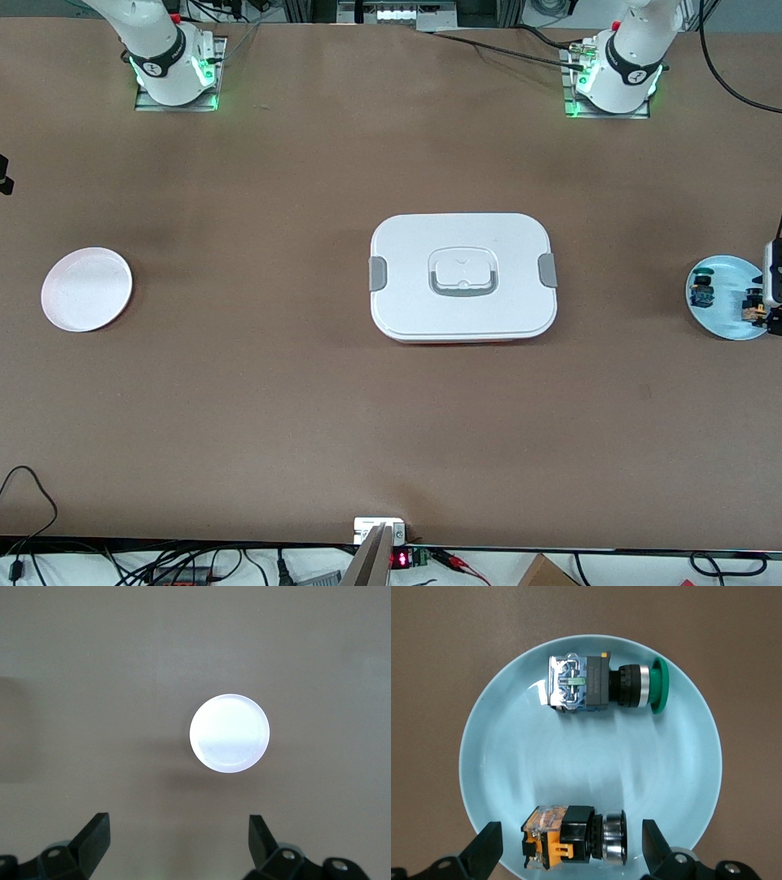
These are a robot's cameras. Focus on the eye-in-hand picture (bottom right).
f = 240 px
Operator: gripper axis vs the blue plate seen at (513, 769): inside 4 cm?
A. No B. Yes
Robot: A
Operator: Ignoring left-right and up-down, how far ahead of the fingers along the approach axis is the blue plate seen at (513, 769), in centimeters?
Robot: 1.9 cm
